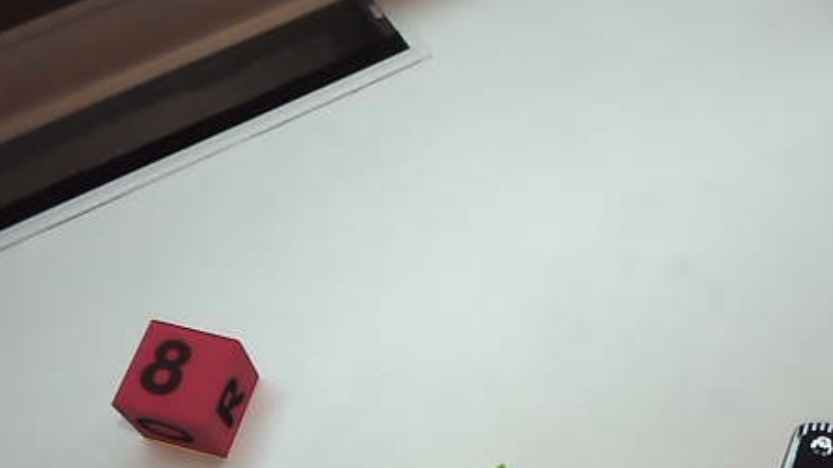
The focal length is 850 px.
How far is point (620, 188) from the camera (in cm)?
55.8
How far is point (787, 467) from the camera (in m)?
0.321
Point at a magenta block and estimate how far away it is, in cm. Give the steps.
Pixel: (184, 388)
Edges: (129, 364), (246, 410)
Size in the image = √((246 - 129)² + (410 - 364)²) = 126 px
Actual size ≈ 6.7 cm
Depth = focal length × actual size / size in the image = 850 × 6.7 / 126 = 45.2 cm
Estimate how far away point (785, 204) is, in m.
0.551
